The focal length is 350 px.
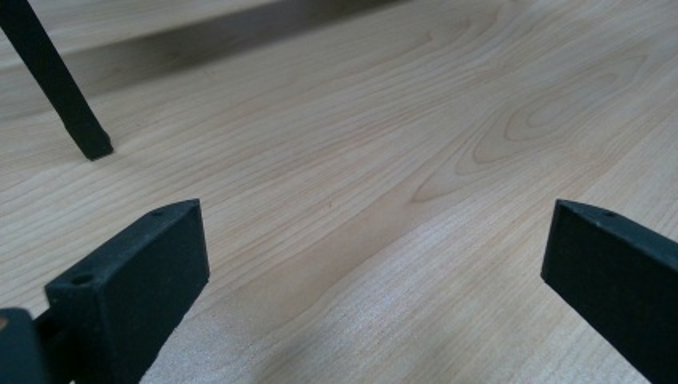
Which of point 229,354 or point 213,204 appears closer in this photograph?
point 229,354

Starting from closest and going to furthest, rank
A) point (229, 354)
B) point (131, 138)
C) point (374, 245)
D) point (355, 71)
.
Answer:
1. point (229, 354)
2. point (374, 245)
3. point (131, 138)
4. point (355, 71)

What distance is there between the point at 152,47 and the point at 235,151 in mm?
111

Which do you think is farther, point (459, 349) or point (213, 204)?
point (213, 204)

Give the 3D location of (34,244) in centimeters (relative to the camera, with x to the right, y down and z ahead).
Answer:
(-9.0, 1.5, 10.1)

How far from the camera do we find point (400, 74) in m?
0.176

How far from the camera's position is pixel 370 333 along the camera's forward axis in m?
0.085

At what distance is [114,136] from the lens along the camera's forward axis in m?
0.137

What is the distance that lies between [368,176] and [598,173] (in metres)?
0.084

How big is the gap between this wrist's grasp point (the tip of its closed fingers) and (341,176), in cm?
1.8

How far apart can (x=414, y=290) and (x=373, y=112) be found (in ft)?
0.275

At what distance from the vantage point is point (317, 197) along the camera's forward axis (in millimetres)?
115

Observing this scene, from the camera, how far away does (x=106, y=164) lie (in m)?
0.126

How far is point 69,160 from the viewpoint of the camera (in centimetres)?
12.7

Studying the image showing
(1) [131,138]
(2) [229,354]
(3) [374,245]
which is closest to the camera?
(2) [229,354]

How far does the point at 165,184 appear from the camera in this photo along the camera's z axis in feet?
0.390

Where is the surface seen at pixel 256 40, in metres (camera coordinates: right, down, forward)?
(-0.048, -0.088, 0.201)

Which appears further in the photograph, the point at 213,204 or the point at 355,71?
the point at 355,71

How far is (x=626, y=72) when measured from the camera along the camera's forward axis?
0.181m

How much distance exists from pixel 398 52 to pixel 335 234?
0.432 ft

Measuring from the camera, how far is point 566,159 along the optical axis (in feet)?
0.429

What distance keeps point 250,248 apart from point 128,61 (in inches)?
5.65

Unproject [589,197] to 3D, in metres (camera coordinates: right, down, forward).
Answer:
(0.085, 0.002, 0.117)

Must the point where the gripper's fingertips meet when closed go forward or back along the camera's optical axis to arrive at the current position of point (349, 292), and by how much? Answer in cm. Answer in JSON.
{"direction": "back", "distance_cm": 2.1}

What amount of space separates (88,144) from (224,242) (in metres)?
0.069

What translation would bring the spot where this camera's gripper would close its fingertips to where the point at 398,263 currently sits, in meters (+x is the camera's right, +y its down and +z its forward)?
(0.007, 0.013, -0.015)

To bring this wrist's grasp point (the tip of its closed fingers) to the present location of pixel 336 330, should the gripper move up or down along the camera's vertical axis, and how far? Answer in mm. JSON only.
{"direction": "down", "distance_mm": 26}
